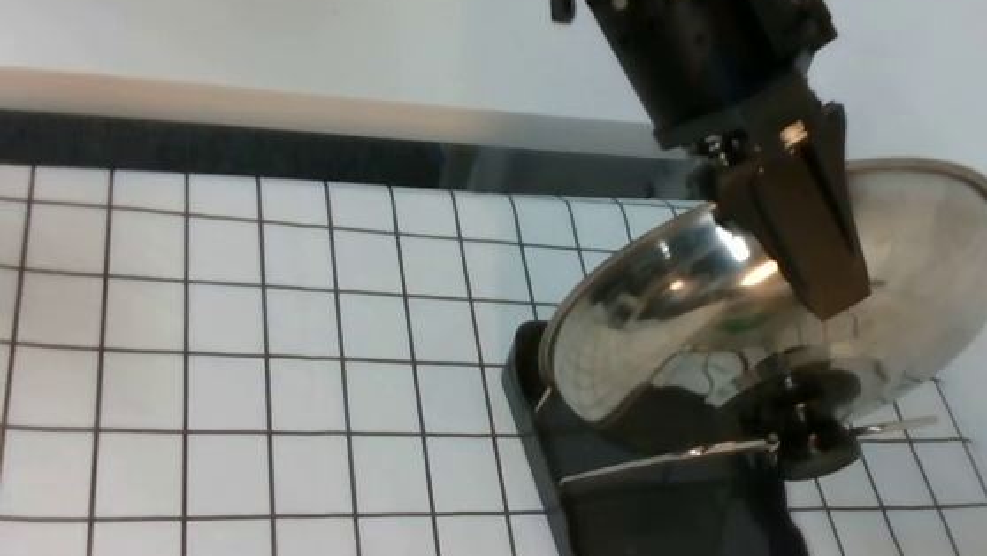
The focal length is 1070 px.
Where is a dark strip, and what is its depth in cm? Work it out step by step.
Pixel: (266, 139)
Opposite edges: (346, 181), (349, 135)
Size in the image = √((349 − 346)² + (181 − 135)²) = 46 px
Physical size ≈ 3.0 cm
Distance from the camera = focal length × physical size ÷ size in the image = 1070 × 3.0 ÷ 46 = 69.8 cm
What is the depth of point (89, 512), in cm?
51.3
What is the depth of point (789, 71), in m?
0.346
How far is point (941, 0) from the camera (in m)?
0.739
